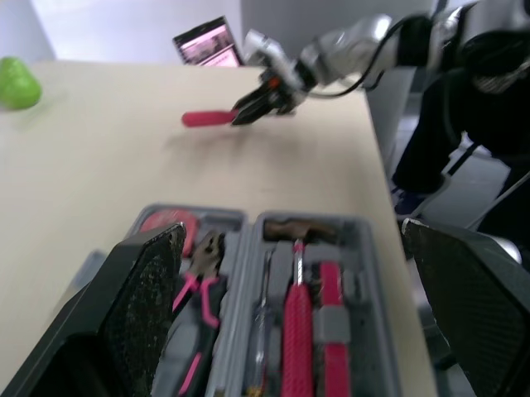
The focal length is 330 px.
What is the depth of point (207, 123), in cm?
51.8
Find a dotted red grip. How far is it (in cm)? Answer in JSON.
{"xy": [296, 376], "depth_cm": 22.2}
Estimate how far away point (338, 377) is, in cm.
22.4
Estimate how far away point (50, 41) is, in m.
0.84
